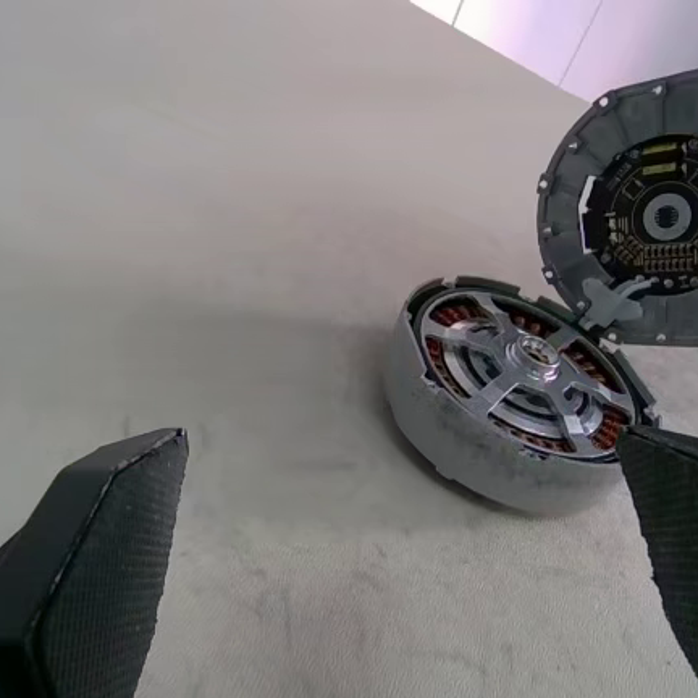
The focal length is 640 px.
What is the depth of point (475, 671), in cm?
18.1
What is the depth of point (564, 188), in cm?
23.0
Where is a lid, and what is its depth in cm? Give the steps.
Position in the image: (689, 194)
Edge pixels: (685, 73), (685, 344)
Size in the image = 344 - 73 = 271 px
True size ~ 8.8 cm
Distance from the camera = focal length * true size / size in the image = 640 * 8.8 / 271 = 20.8 cm
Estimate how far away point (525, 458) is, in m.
0.197
